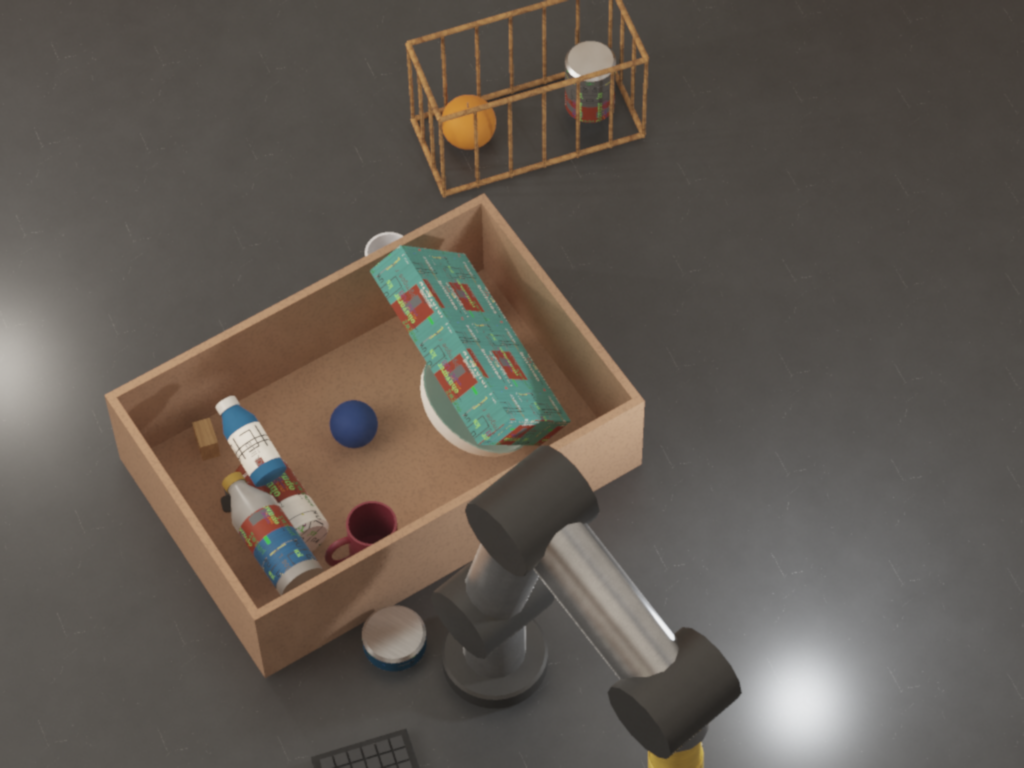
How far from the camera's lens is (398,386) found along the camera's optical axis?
4282 mm

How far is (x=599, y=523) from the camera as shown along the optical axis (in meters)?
4.169

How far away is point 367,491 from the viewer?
4.196 meters

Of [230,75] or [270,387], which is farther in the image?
[230,75]

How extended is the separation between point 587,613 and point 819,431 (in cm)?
78.5

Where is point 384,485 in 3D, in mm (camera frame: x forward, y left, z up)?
(4201, 175, -139)

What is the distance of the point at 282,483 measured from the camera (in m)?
4.114

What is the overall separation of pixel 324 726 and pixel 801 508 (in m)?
0.718

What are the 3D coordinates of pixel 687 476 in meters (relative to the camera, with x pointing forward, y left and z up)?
(4.206, -0.241, -0.127)

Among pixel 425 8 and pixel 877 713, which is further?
pixel 425 8

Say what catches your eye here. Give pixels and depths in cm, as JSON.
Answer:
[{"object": "ball", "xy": [353, 424], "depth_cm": 418.0}, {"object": "block", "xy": [206, 439], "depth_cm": 419.8}]

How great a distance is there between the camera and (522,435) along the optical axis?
4.084 m

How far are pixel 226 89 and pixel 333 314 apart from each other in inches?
19.63

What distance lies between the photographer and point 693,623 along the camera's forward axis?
4089 mm

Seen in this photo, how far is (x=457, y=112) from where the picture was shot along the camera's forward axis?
4293 millimetres

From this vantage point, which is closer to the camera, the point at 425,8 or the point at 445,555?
the point at 445,555

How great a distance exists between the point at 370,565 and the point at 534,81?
3.004 ft

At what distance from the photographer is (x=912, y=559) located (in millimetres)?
4135
